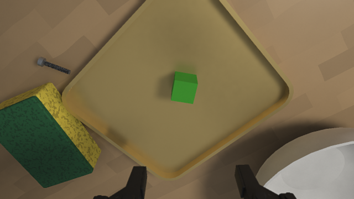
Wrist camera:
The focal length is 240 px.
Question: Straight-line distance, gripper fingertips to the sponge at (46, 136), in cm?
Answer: 17.4

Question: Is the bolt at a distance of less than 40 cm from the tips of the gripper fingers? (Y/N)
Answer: Y

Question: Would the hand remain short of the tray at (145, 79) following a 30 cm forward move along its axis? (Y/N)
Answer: N

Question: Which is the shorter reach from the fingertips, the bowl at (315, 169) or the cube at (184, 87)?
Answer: cube

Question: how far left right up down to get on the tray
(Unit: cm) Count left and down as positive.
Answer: [+4.2, -0.7]

